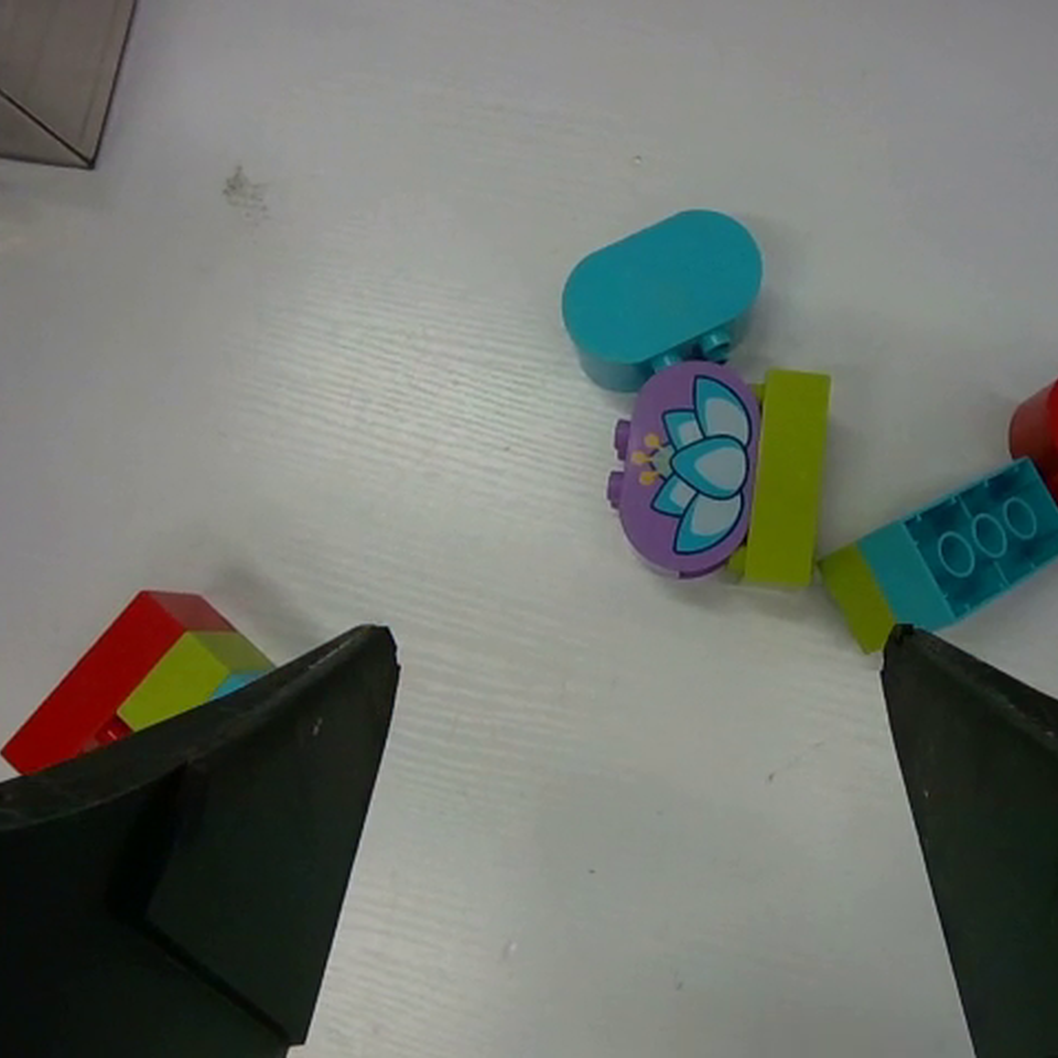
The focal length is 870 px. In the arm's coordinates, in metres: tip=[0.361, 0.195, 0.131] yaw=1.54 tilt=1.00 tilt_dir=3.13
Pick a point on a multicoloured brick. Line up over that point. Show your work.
Multicoloured brick: pixel (124, 673)
Where the gripper would land: (655, 651)
Offset right in the picture: about -0.156 m
Offset up in the picture: about -0.007 m
Picture right, in the arm's axes = (cos(yaw), sin(yaw)) = (cos(1.54), sin(1.54)) = (0.031, 1.000)
Picture up, in the arm's axes = (-sin(yaw), cos(yaw)) = (-1.000, 0.031)
Move = offset right * picture right + offset up * picture up = -0.156 * (0.031, 1.000) + (-0.007) * (-1.000, 0.031) = (0.002, -0.156) m
Target = tip + move = (0.361, 0.195) + (0.002, -0.156) = (0.363, 0.039) m
Length of the move = sqrt(0.002^2 + (-0.156)^2) = 0.156 m
Lined up already (within 0.02 m)? 0.156 >= 0.02, so no
